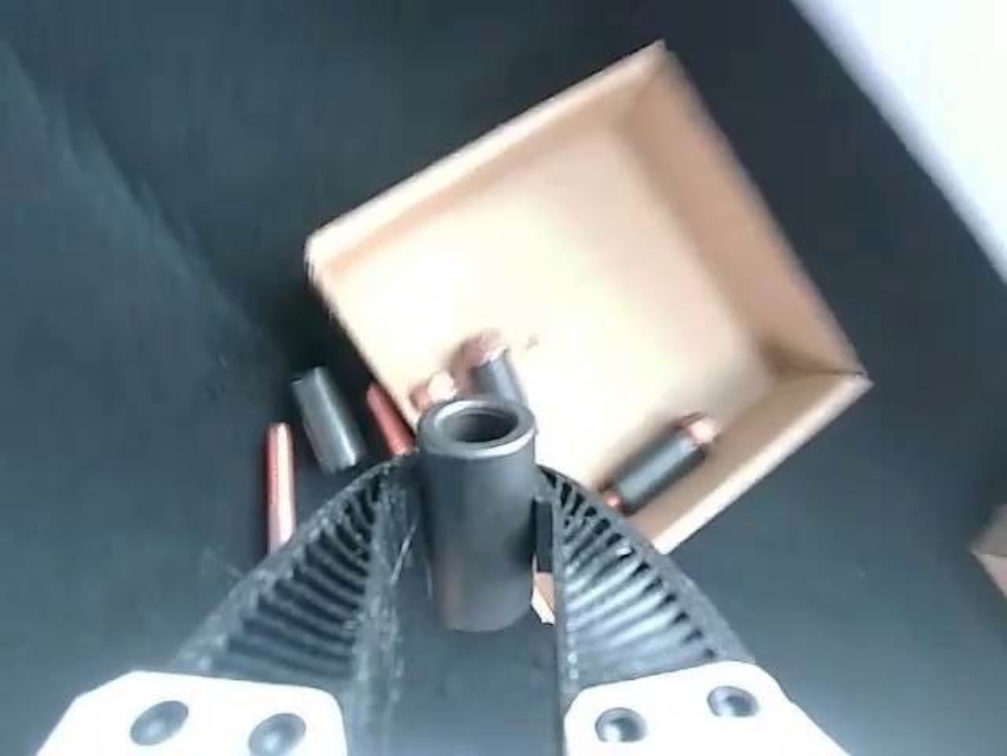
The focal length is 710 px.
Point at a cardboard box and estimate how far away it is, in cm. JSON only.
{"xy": [600, 229], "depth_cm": 30.8}
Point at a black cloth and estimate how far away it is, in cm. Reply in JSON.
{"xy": [183, 134], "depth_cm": 26.7}
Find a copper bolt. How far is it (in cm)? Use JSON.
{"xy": [280, 512], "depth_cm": 26.4}
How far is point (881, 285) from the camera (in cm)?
34.7
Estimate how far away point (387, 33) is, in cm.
28.9
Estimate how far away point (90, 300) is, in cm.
25.7
